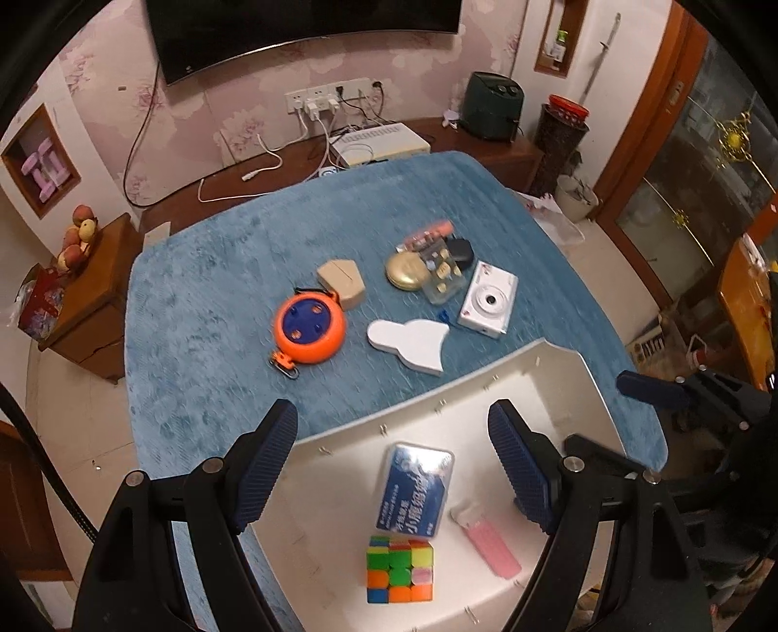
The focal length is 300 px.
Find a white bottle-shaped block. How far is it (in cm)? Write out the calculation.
Position in the image: (409, 343)
Edge pixels: (366, 334), (441, 349)
Size in pixels = sqrt((441 - 366)^2 + (349 - 334)^2) = 76 px
Actual size: about 7.9 cm
Distance from the camera = focal length * actual size / size in pixels = 300 * 7.9 / 76 = 31.2 cm
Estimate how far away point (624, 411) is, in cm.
29.1
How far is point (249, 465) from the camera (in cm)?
7.5
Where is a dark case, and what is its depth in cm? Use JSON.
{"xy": [460, 250], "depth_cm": 36.0}
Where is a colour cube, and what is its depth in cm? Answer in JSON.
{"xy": [399, 569], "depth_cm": 18.0}
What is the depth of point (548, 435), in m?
0.281
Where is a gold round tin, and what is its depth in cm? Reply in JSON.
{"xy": [407, 272], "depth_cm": 34.7}
